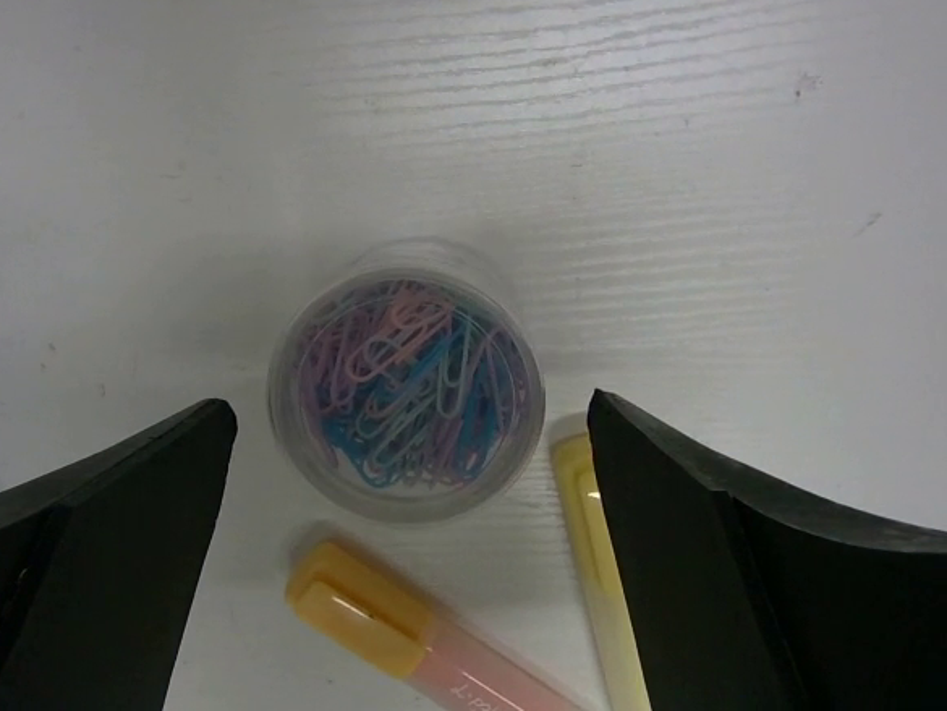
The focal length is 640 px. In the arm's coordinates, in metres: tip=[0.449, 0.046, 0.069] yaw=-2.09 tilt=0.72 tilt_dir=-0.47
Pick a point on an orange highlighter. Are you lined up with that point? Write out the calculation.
Orange highlighter: pixel (358, 604)
Going straight down, the gripper lands at: (414, 394)
Offset right in the image ≈ -0.019 m
Offset up in the image ≈ -0.068 m
Image right, in the arm's axes = (cos(yaw), sin(yaw)) = (cos(-2.09), sin(-2.09)) = (-0.496, -0.868)
Image up, in the arm's axes = (-sin(yaw), cos(yaw)) = (0.868, -0.496)
Move = offset right · image right + offset up · image up = -0.019 · (-0.496, -0.868) + (-0.068) · (0.868, -0.496) = (-0.050, 0.050) m
Target = tip + move = (0.449, 0.046) + (-0.050, 0.050) = (0.399, 0.096) m
Length of the move = √((-0.050)² + 0.050²) = 0.071 m
Lined up (within 0.02 m)? 0.071 ≥ 0.02, so no
